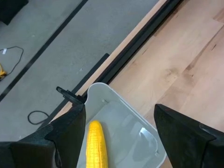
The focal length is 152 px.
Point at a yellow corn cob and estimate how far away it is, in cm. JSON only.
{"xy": [95, 144], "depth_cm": 24.9}
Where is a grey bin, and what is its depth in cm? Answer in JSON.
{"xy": [123, 128], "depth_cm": 27.4}
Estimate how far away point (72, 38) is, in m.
1.586
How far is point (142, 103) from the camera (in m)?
0.280
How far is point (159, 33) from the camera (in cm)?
31.7
